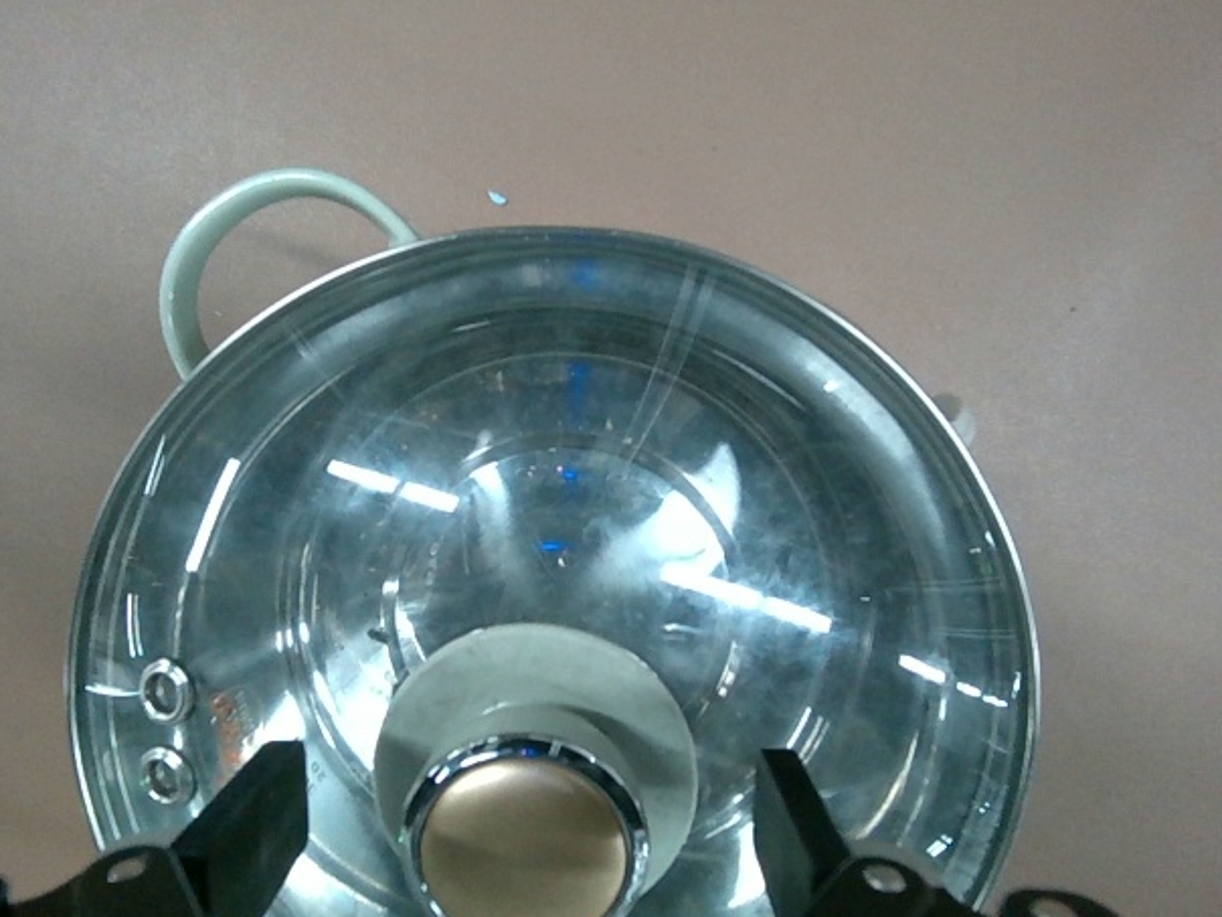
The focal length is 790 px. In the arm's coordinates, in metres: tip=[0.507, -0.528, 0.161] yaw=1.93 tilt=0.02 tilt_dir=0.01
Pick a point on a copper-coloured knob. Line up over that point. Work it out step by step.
Copper-coloured knob: at (529, 847)
Going straight down, the gripper lands at: (531, 791)
Gap right in the picture ≈ 0.001 m
Gap up in the picture ≈ 0.003 m
Picture right, in the arm's axes = (cos(yaw), sin(yaw)) = (cos(1.93), sin(1.93)) = (-0.352, 0.936)
Picture up, in the arm's axes = (-sin(yaw), cos(yaw)) = (-0.936, -0.352)
Move = gap right × picture right + gap up × picture up = 0.001 × (-0.352, 0.936) + 0.003 × (-0.936, -0.352) = (-0.003, 0.000) m
Goal = tip + move = (0.507, -0.528) + (-0.003, 0.000) = (0.504, -0.528) m
Length of the move = √((-0.003)² + 0.000²) = 0.003 m
Lined up already (within 0.02 m)? 0.003 < 0.02, so yes
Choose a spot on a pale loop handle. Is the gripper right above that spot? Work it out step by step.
Pale loop handle: at (227, 209)
Going straight down, the gripper lands at: (531, 791)
Gap right in the picture ≈ -0.075 m
Gap up in the picture ≈ 0.130 m
Picture right, in the arm's axes = (cos(yaw), sin(yaw)) = (cos(1.93), sin(1.93)) = (-0.352, 0.936)
Picture up, in the arm's axes = (-sin(yaw), cos(yaw)) = (-0.936, -0.352)
Move = gap right × picture right + gap up × picture up = -0.075 × (-0.352, 0.936) + 0.130 × (-0.936, -0.352) = (-0.095, -0.116) m
Goal = tip + move = (0.507, -0.528) + (-0.095, -0.116) = (0.412, -0.644) m
Length of the move = √((-0.095)² + (-0.116)²) = 0.150 m
Lined up (within 0.02 m)? 0.150 ≥ 0.02, so no
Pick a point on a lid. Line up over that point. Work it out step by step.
Lid: at (535, 486)
Going straight down, the gripper lands at: (531, 791)
Gap right in the picture ≈ -0.001 m
Gap up in the picture ≈ 0.059 m
Picture right, in the arm's axes = (cos(yaw), sin(yaw)) = (cos(1.93), sin(1.93)) = (-0.352, 0.936)
Picture up, in the arm's axes = (-sin(yaw), cos(yaw)) = (-0.936, -0.352)
Move = gap right × picture right + gap up × picture up = -0.001 × (-0.352, 0.936) + 0.059 × (-0.936, -0.352) = (-0.055, -0.022) m
Goal = tip + move = (0.507, -0.528) + (-0.055, -0.022) = (0.452, -0.550) m
Length of the move = √((-0.055)² + (-0.022)²) = 0.059 m
Lined up already (within 0.02 m)? 0.059 ≥ 0.02, so no
